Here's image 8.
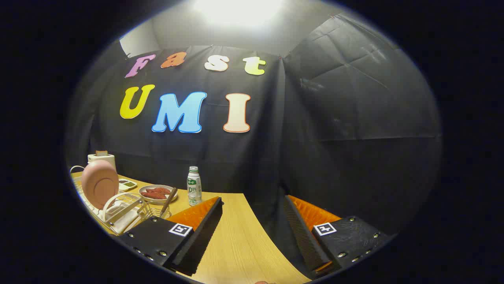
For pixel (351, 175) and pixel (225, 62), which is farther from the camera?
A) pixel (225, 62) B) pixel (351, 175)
A) pixel (225, 62)
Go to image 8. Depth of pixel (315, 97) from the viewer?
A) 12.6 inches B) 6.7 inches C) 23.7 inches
C) 23.7 inches
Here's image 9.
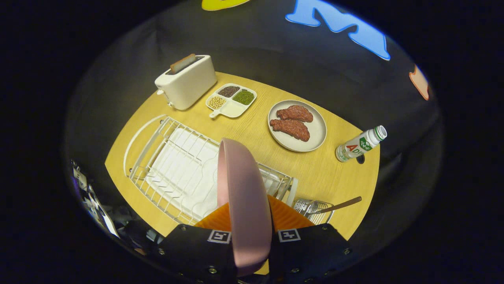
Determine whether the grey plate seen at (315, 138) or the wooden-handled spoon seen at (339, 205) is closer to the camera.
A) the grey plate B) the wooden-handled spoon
B) the wooden-handled spoon
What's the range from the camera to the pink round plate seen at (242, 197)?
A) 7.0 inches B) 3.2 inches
B) 3.2 inches
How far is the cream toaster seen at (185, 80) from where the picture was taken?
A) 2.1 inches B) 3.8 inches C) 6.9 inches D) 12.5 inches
D) 12.5 inches
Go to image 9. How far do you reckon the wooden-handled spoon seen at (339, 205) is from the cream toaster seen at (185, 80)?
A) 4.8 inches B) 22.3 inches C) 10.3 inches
B) 22.3 inches
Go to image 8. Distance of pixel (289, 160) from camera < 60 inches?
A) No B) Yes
B) Yes
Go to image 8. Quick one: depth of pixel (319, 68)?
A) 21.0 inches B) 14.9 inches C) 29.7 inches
A) 21.0 inches
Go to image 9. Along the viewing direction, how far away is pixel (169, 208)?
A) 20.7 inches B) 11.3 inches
B) 11.3 inches
